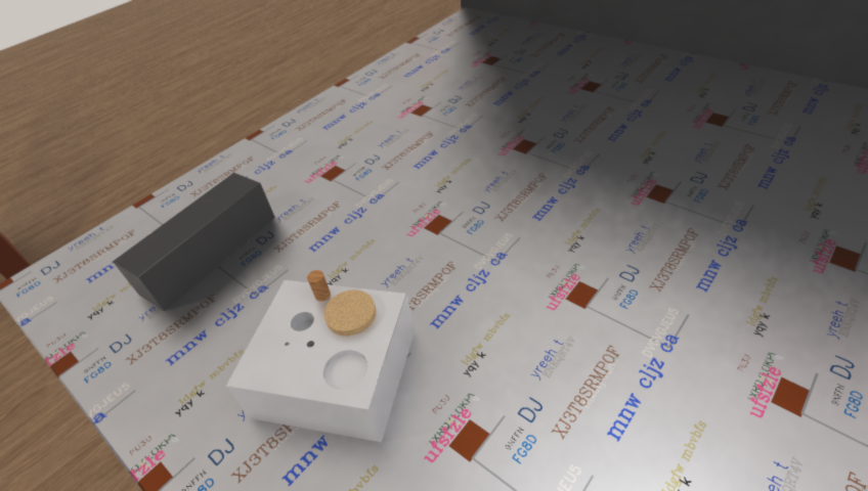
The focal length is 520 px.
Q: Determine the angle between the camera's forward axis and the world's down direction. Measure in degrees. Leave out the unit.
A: 45
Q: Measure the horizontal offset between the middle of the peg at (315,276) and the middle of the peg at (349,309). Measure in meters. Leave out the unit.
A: 0.041
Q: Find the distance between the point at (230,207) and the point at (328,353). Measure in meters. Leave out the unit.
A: 0.267
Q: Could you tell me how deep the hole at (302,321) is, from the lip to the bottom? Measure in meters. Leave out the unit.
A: 0.014
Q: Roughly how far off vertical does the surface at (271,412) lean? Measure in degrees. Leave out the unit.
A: 0
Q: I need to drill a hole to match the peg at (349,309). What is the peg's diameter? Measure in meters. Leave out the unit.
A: 0.048
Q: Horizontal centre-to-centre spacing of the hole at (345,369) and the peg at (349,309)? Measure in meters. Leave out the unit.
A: 0.058
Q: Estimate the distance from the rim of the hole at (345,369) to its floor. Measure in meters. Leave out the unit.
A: 0.006
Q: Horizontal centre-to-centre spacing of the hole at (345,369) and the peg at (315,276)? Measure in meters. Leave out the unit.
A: 0.091
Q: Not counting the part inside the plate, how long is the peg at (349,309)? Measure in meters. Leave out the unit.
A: 0.008
